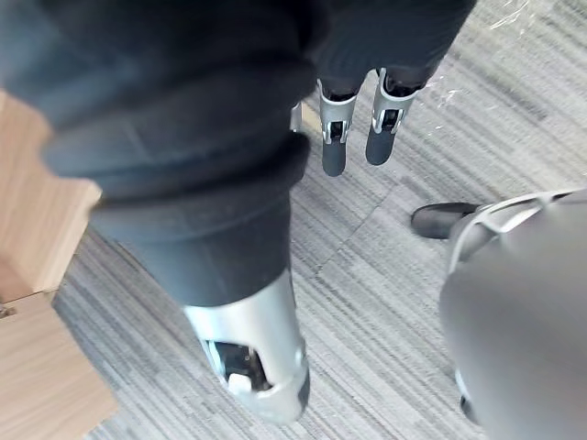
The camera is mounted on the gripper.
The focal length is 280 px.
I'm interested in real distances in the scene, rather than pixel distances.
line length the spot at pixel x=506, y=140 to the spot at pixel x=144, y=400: 113 cm.
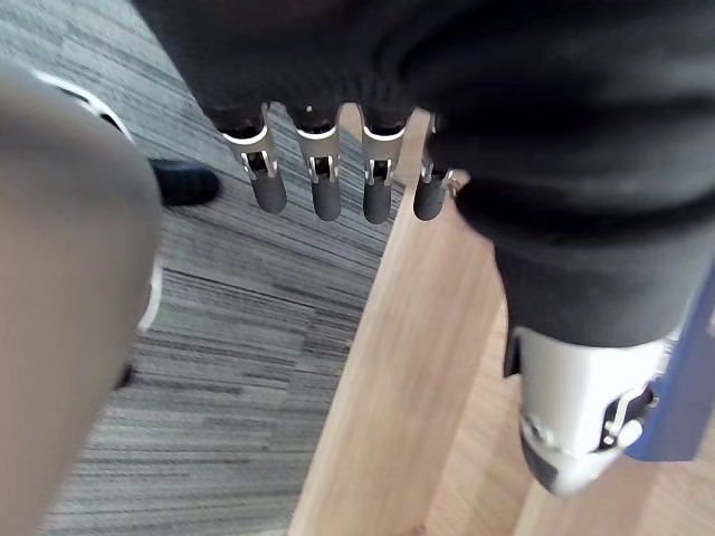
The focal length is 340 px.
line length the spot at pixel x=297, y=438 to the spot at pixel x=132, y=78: 70 cm.
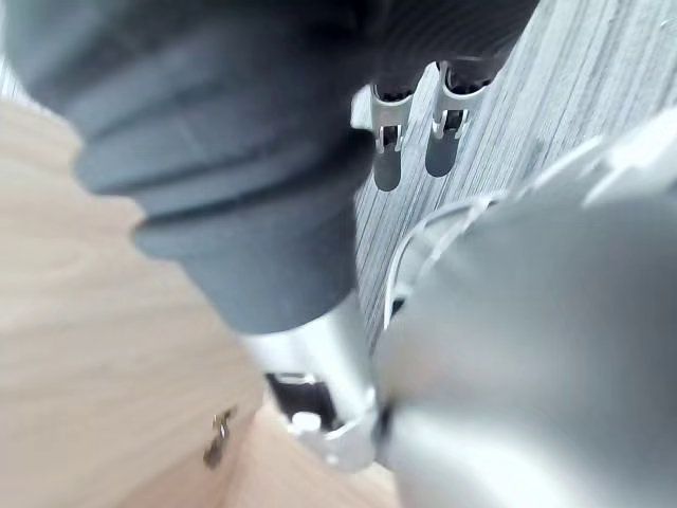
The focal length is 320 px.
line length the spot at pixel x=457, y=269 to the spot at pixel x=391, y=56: 6 cm.
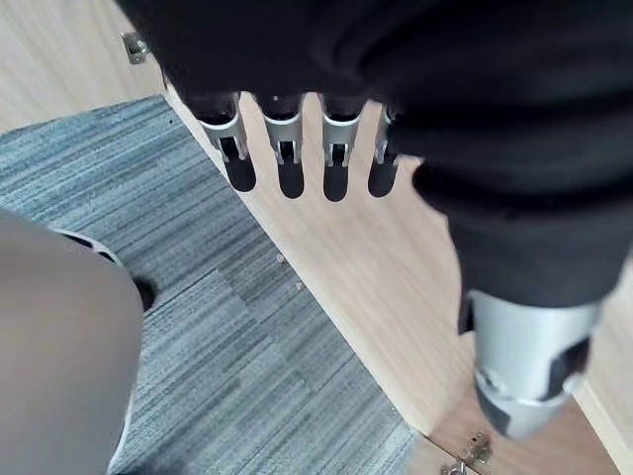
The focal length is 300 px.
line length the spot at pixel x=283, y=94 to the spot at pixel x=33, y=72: 50 cm.
